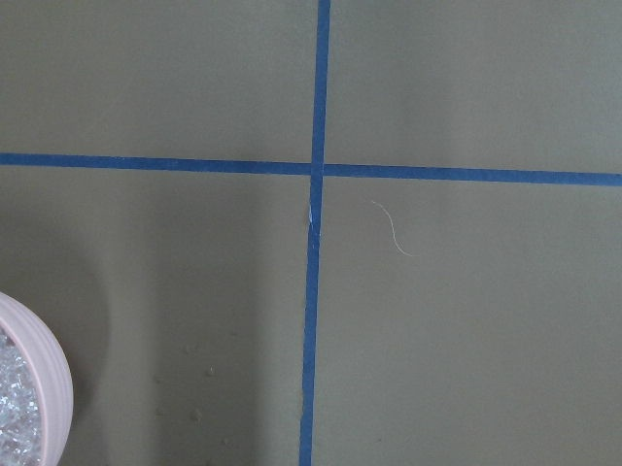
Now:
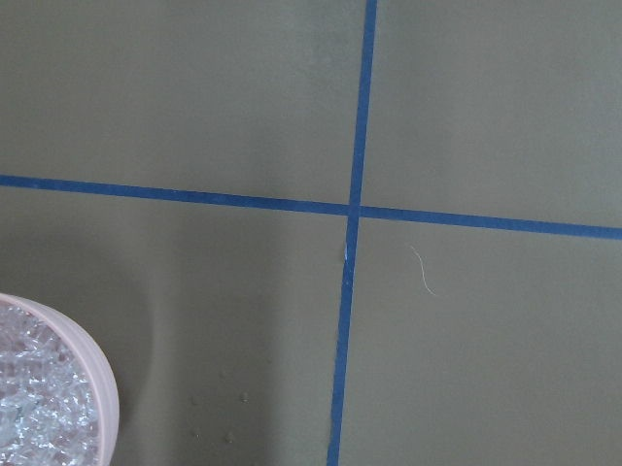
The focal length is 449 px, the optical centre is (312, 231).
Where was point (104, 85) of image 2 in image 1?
[40, 48]
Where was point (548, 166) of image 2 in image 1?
[523, 110]
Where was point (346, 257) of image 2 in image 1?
[311, 220]
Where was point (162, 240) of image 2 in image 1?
[113, 211]
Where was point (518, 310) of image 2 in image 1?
[496, 266]
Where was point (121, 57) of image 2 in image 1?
[57, 16]
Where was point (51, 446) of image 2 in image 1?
[1, 432]
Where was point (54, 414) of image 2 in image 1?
[4, 399]
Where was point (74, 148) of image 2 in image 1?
[12, 117]
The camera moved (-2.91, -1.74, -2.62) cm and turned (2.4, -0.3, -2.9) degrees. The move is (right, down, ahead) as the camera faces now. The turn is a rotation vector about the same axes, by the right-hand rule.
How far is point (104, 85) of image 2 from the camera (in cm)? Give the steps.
Same point in image 1: (40, 48)
Lens distortion: small
Without the rotation = (40, 48) rotated by (-2.4, 0.3, 2.9) degrees = (57, 57)
Disparity in x = 57 - 104 = -47 px
Pixels from centre = 57 - 312 = -255 px
Depth = (focal length * move right - pixels from centre * move ahead) / disparity = (449 * (-2.91) - (-255) * (-2.62)) / (-47) = (-1306.59 - 668.1) / (-47) = -1974.69 / (-47) = 42.0 cm
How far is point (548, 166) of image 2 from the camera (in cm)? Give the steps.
Same point in image 1: (523, 110)
Lens distortion: small
Without the rotation = (523, 110) rotated by (-2.4, 0.3, 2.9) degrees = (529, 140)
Disparity in y = 140 - 166 = -26 px
Pixels from centre = 140 - 231 = -91 px
Depth = (focal length * move down - pixels from centre * move ahead) / disparity = (449 * (-1.74) - (-91) * (-2.62)) / (-26) = (-781.26 - 238.42) / (-26) = -1019.68 / (-26) = 39.2 cm
